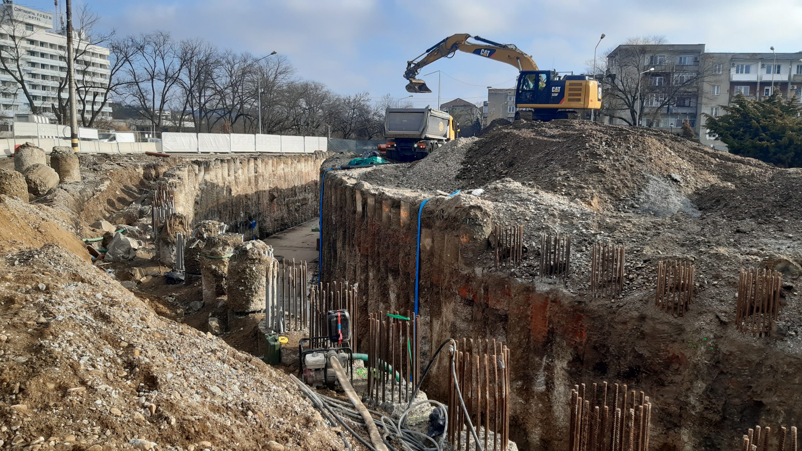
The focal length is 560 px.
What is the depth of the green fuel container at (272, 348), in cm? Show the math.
Opposite edges: (271, 332), (271, 365)
True size ≈ 41.1 cm
Size in the image = 365 - 332 = 33 px
Depth = focal length · true size / size in the image = 560 · 41.1 / 33 = 697.5 cm
